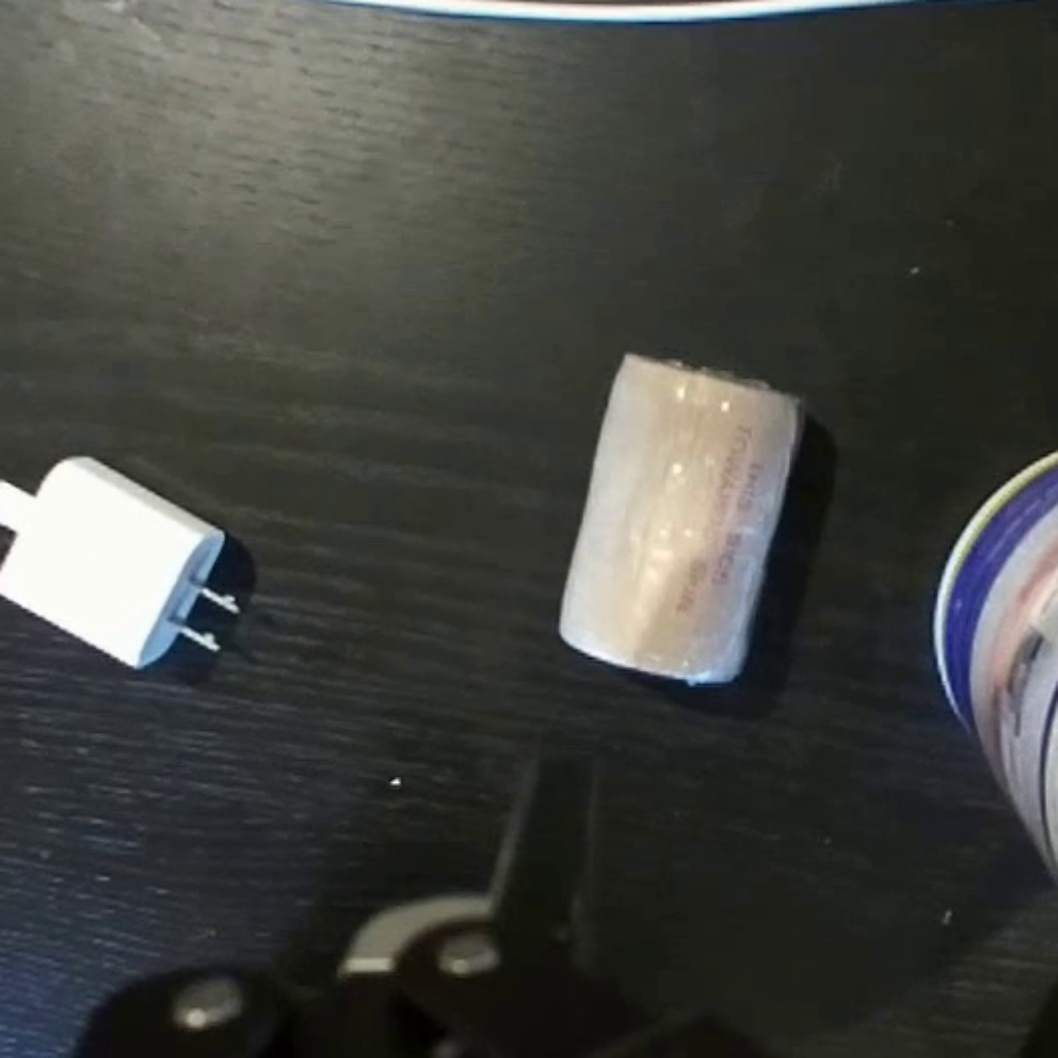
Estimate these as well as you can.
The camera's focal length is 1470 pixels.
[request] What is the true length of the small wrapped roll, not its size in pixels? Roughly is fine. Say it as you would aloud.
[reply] Eight centimetres
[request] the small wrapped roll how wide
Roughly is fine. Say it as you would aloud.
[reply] Five centimetres
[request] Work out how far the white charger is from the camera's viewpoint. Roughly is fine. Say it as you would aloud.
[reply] Forty centimetres
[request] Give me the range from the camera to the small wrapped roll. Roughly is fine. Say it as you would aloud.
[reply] Thirty-seven centimetres
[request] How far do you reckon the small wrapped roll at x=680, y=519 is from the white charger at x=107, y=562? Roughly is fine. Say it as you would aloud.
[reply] Sixteen centimetres
